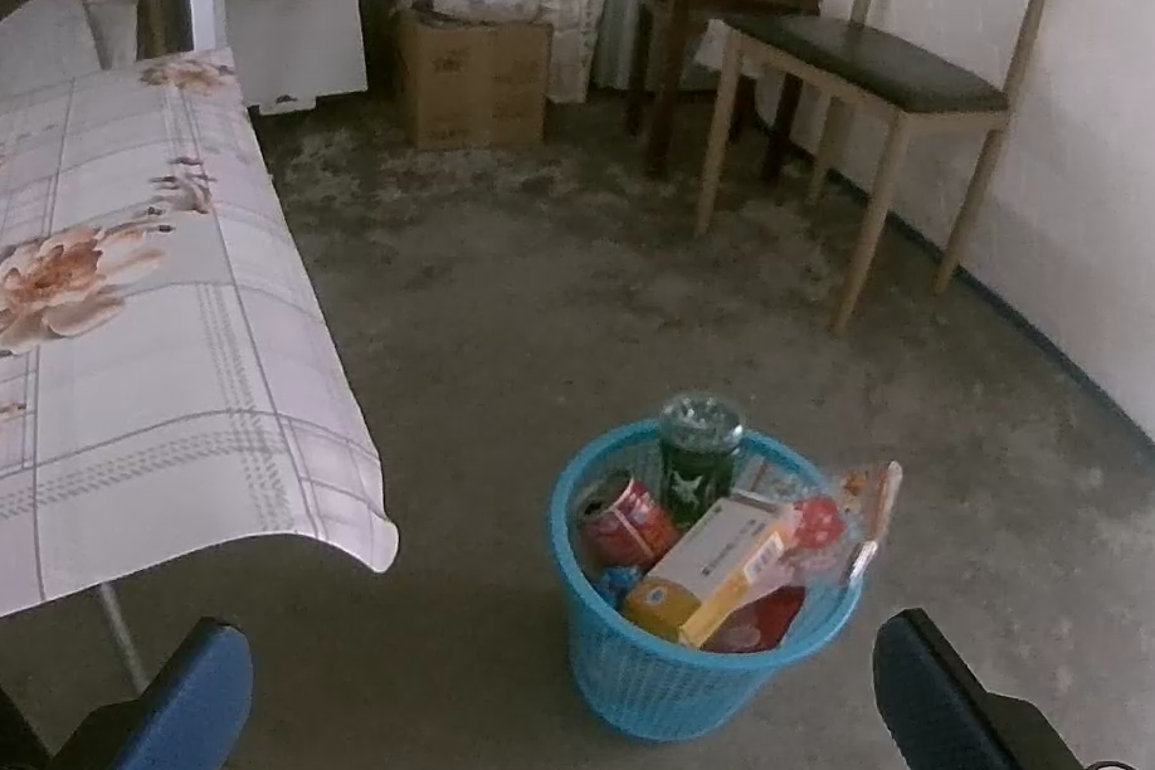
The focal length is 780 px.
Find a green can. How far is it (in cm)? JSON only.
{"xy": [700, 456], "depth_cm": 60.2}
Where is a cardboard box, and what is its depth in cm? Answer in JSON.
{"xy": [477, 78], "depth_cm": 144.7}
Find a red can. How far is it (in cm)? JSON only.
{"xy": [628, 518], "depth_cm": 57.9}
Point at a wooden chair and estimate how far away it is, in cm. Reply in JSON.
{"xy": [886, 78], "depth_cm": 95.0}
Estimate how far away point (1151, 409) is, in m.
1.04
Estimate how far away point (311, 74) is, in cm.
153.7
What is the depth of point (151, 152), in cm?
43.2
